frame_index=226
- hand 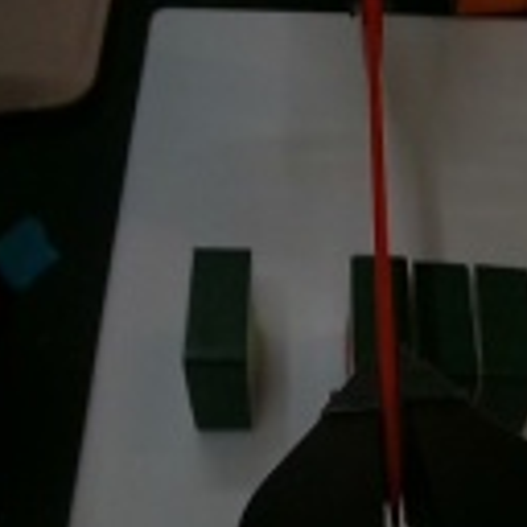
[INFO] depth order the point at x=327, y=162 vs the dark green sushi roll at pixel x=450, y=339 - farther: the point at x=327, y=162
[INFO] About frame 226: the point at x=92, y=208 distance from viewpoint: 11.7 inches
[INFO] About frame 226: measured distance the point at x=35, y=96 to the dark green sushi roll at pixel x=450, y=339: 8.8 inches
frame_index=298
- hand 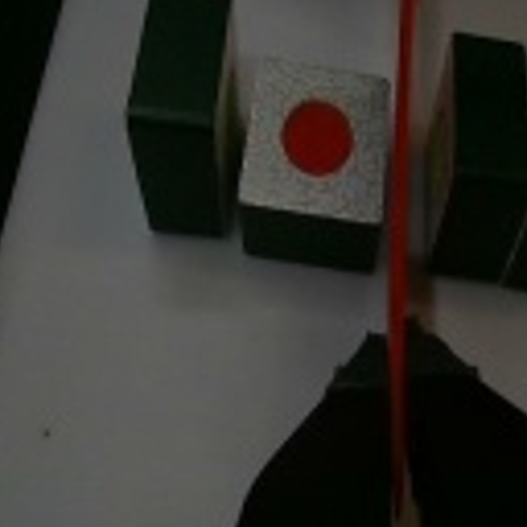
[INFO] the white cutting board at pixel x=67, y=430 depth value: 5.8 inches
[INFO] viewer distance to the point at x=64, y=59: 7.5 inches
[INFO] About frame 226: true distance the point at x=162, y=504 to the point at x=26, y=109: 6.7 inches
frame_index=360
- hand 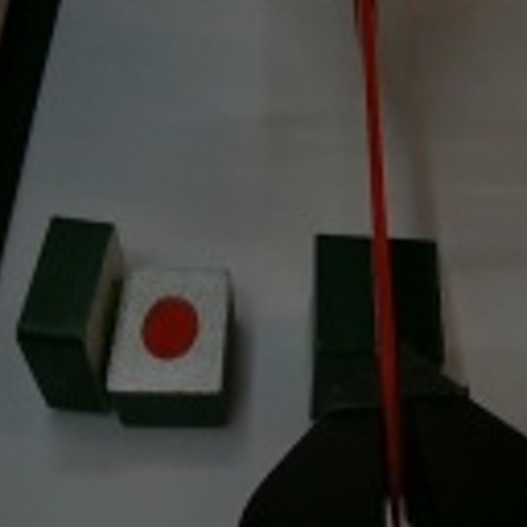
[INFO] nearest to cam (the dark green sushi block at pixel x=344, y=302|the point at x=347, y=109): the dark green sushi block at pixel x=344, y=302
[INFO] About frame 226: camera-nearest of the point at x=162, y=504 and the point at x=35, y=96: the point at x=162, y=504
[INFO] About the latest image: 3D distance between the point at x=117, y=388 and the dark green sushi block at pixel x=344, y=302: 2.9 inches
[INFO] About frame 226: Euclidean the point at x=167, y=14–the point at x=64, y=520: 8.6 inches
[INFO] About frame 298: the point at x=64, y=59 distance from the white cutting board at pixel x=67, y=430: 3.3 inches
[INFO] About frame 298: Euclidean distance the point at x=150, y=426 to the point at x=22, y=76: 3.6 inches
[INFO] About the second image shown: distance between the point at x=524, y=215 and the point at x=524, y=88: 0.9 inches
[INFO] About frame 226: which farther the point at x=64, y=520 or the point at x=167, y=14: the point at x=167, y=14
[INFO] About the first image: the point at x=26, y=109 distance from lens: 12.7 inches
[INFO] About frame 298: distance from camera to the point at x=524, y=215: 5.3 inches
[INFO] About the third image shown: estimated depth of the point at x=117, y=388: 8.3 inches
